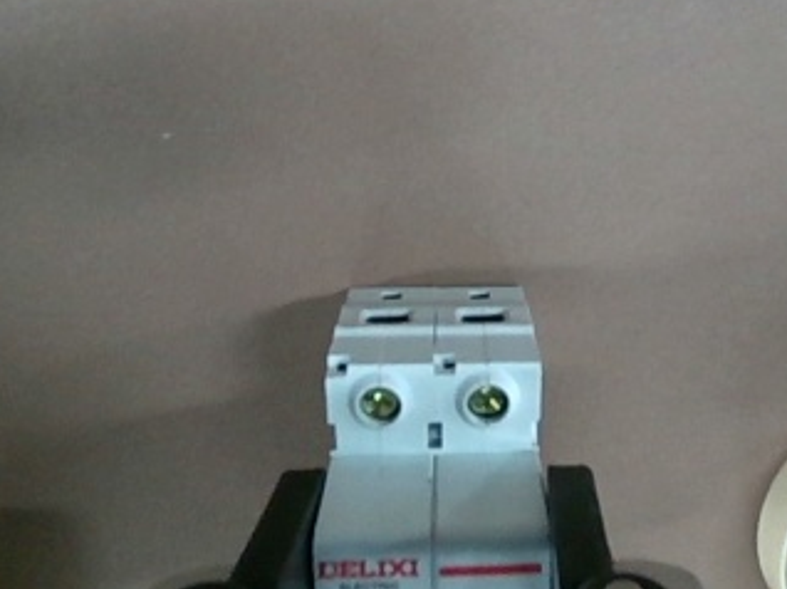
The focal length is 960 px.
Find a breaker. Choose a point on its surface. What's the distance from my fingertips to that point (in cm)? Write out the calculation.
Where the fingertips would meet: at (435, 518), depth ≈ 16.4 cm
Breaker: at (429, 550), depth ≈ 13.9 cm
Ahead = object depth − fingertip depth = 13.9 − 16.4 = -2.5 cm
Right of the fingertips ≈ 0.1 cm
Down from the fingertips ≈ -0.4 cm
Distance = √(ahead² + right² + down²) = √((-2.5)² + 0.1² + (-0.4)²) = 2.5 cm
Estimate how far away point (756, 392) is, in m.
0.211
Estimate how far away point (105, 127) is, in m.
0.183
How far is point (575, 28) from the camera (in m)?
0.188
